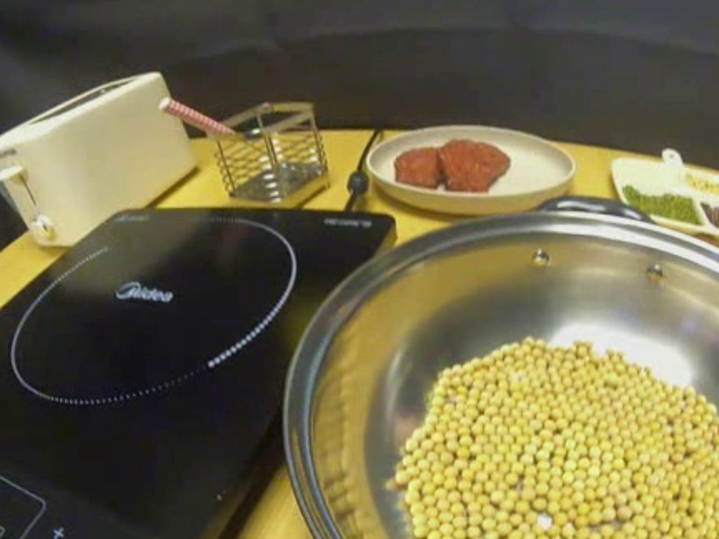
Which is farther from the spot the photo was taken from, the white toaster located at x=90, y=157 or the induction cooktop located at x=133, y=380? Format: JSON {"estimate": "white toaster"}
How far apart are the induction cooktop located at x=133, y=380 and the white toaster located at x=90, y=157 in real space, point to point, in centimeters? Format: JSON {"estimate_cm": 34.2}
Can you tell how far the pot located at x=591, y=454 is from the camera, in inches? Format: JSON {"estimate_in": 9.1}
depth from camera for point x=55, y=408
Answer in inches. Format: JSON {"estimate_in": 9.8}
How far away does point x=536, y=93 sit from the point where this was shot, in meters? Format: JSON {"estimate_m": 0.615}
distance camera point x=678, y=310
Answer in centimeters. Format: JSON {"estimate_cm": 28.4}
